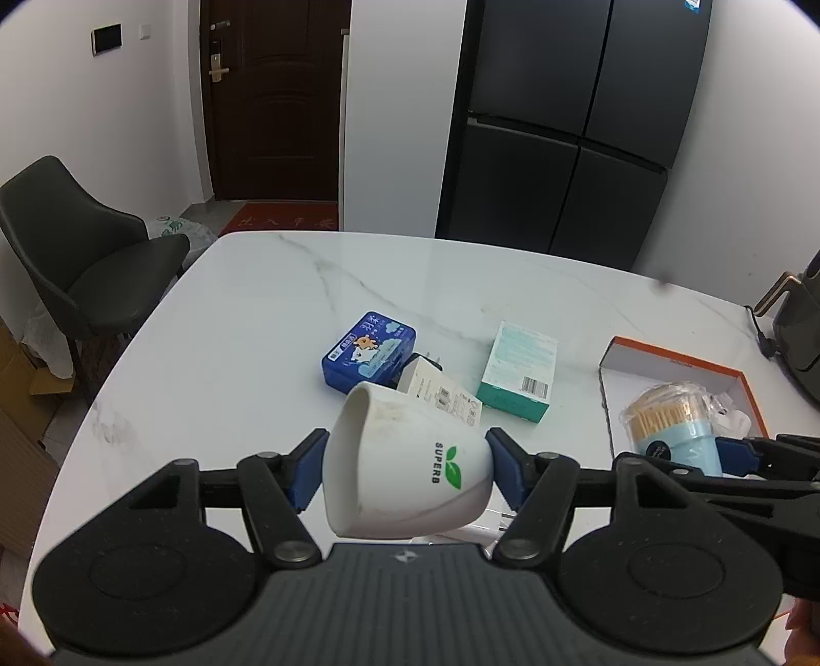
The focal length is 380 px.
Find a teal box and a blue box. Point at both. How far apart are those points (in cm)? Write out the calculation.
Teal box: pixel (519, 373), depth ≈ 36.2 cm
Blue box: pixel (374, 350), depth ≈ 36.2 cm
Difference in the image plane ≈ 14.2 cm
Depth difference = 36.2 - 36.2 = 0.0 cm
Distance = sqrt(difference in the image plane^2 + depth difference^2) = sqrt(14.2^2 + 0.0^2) = 14.2 cm
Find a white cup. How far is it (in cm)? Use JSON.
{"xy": [405, 470], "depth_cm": 11.1}
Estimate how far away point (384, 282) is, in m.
0.50
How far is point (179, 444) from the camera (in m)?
0.30
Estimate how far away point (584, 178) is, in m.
1.17
